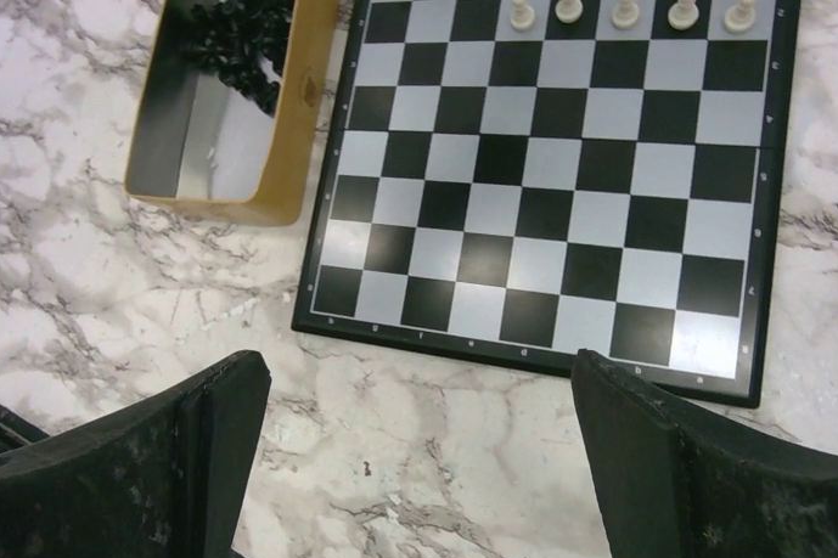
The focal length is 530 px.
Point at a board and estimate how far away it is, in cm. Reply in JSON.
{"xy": [549, 201], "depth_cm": 31.8}
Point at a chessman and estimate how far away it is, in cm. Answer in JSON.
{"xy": [735, 23], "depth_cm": 29.7}
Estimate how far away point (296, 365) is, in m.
0.37
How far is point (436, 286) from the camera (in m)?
0.33
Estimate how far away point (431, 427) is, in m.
0.34
